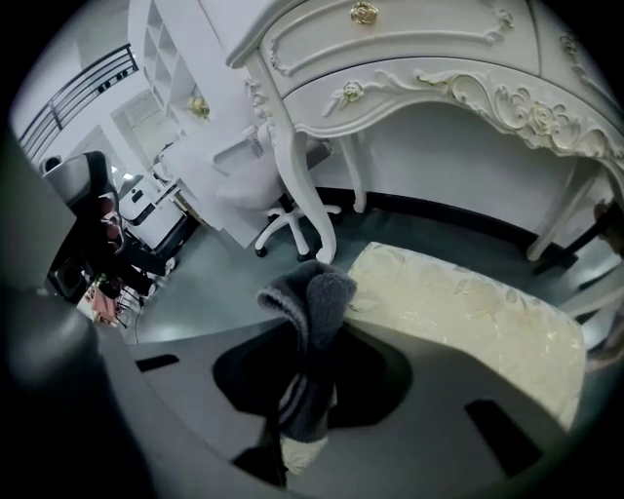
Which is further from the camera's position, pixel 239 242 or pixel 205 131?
pixel 239 242

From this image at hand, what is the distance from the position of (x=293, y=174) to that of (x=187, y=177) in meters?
0.649

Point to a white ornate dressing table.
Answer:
(419, 59)

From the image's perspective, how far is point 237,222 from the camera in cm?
85.5

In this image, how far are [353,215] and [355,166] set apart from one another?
11.72 inches

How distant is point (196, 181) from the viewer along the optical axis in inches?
23.67

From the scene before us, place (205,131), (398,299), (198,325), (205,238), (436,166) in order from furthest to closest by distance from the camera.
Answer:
(205,238)
(198,325)
(205,131)
(436,166)
(398,299)

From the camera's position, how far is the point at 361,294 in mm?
128

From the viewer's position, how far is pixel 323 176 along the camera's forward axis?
86.3 centimetres

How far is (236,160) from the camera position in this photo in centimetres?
70.8

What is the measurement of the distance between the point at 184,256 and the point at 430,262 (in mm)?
1954

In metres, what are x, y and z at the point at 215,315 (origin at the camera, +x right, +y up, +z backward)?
(-0.600, -0.419, -0.732)

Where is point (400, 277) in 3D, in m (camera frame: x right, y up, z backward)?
(0.078, -0.030, -0.124)

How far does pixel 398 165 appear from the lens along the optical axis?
555mm

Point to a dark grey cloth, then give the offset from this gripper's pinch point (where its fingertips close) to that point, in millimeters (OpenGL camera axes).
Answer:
(312, 313), offset (5, 11, 21)

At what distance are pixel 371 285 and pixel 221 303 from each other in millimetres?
949

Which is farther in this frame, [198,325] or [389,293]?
[198,325]

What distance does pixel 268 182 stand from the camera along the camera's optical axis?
43.5 centimetres

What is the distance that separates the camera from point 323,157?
59.0 centimetres
